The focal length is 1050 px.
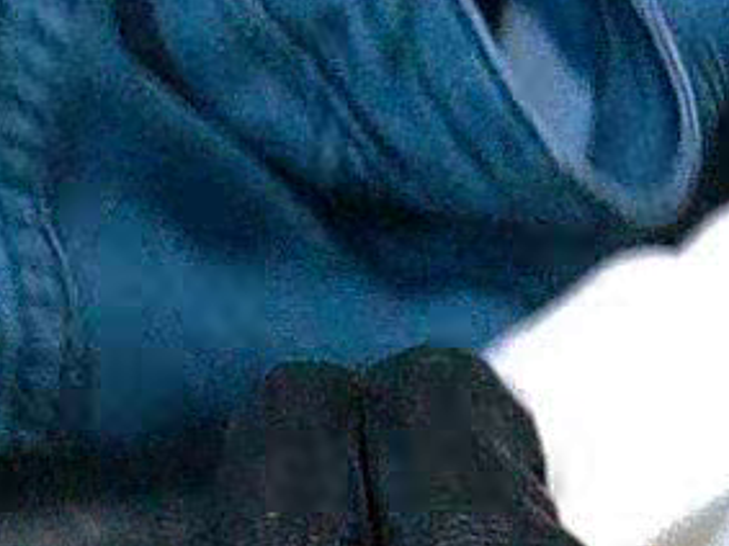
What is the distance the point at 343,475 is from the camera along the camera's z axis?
0.07 metres

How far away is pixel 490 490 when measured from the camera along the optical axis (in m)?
0.07

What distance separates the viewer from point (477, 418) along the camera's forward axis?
0.08 metres

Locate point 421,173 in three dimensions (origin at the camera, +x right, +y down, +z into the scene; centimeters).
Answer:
(1.0, -1.8, 18.8)

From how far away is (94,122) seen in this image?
0.17 meters

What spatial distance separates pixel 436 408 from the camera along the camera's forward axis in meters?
0.08

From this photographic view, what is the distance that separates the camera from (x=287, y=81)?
0.593 ft

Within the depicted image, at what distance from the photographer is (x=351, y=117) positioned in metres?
0.18

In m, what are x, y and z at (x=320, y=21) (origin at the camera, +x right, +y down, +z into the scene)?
(-0.008, -0.043, 0.181)

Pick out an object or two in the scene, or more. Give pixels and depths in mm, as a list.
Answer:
- denim [215, 75]: 178 mm

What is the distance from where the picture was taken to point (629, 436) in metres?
0.11
